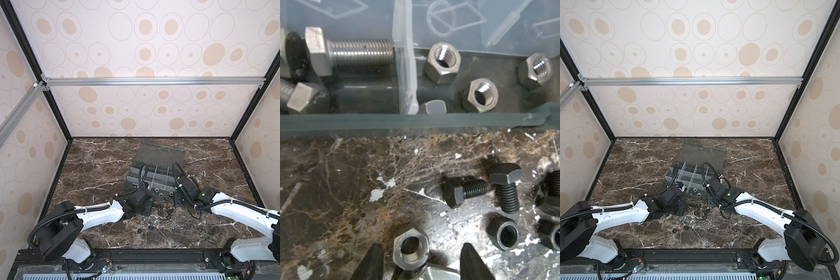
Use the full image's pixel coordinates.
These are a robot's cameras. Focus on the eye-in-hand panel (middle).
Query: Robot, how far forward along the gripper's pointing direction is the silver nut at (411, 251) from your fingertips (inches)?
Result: 0.9 in
